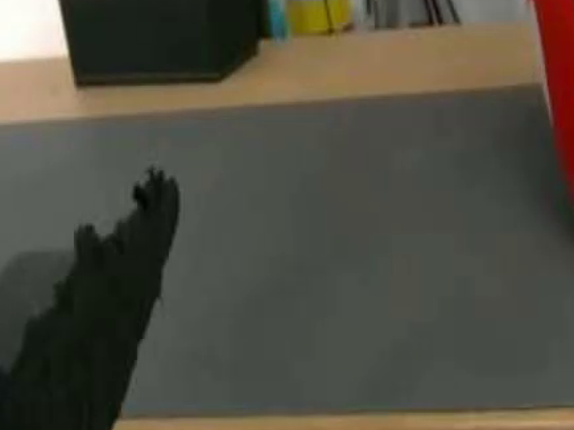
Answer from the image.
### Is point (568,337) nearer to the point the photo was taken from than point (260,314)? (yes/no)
yes

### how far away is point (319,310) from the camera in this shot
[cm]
approx. 38.1 centimetres

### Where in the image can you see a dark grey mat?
(285,257)

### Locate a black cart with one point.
black cart not found

